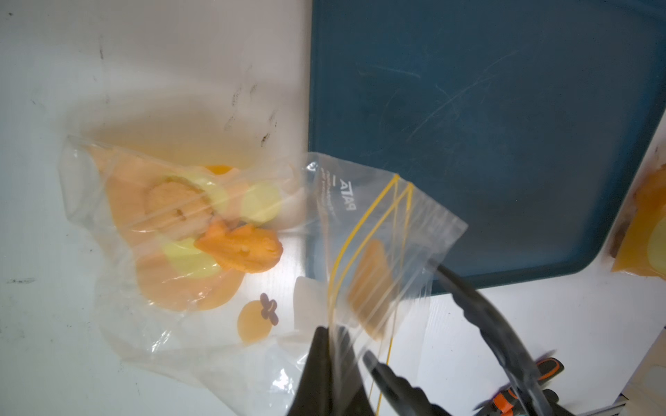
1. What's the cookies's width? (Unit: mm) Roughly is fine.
30
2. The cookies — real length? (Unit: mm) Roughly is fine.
59
